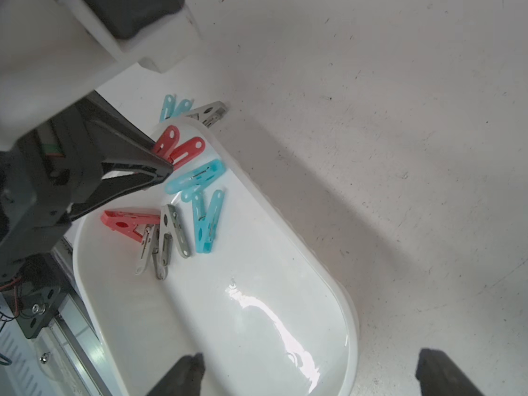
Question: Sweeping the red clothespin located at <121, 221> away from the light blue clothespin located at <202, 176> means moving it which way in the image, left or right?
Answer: left

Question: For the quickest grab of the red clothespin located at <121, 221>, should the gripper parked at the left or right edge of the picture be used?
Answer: left

